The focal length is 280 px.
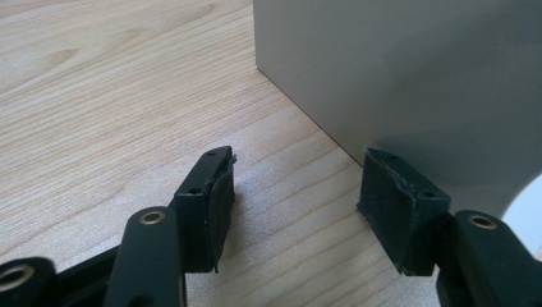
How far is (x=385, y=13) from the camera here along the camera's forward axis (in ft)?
0.22

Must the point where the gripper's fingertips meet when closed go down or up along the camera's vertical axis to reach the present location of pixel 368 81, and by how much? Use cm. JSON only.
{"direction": "up", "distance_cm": 2.8}

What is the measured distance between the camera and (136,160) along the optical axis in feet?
0.38

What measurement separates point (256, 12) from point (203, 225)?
8.6cm

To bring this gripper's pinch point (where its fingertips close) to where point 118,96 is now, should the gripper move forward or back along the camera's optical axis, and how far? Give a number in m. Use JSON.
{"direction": "forward", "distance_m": 0.022}

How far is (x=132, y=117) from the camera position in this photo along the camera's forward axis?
0.13 metres

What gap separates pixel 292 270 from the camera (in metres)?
0.10

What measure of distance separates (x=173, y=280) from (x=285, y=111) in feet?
0.32

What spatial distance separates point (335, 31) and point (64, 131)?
0.12 metres

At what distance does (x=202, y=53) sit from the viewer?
152 millimetres

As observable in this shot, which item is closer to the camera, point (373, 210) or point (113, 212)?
point (373, 210)

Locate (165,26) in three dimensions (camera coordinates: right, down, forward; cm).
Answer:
(-6.2, -7.5, 16.4)

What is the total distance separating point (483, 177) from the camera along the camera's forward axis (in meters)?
0.07

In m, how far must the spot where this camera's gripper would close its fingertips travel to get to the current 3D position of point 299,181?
0.005

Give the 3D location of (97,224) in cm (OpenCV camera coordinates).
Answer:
(-6.4, 2.7, 10.3)

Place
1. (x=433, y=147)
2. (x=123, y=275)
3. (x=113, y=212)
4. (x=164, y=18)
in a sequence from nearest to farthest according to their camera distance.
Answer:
1. (x=123, y=275)
2. (x=433, y=147)
3. (x=113, y=212)
4. (x=164, y=18)

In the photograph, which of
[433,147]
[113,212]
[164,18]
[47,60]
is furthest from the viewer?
[164,18]

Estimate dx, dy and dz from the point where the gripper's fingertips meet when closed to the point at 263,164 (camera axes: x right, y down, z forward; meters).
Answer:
(-0.013, -0.002, 0.005)

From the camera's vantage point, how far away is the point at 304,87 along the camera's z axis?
0.12 metres

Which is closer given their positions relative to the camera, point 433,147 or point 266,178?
point 433,147

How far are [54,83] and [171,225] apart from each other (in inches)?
4.97

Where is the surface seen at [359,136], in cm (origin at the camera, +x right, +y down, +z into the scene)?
(3.2, -0.6, 9.7)

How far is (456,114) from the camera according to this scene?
6.6 centimetres

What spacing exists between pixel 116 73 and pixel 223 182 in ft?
0.34

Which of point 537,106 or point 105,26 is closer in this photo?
point 537,106

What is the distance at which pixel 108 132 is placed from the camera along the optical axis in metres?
0.12
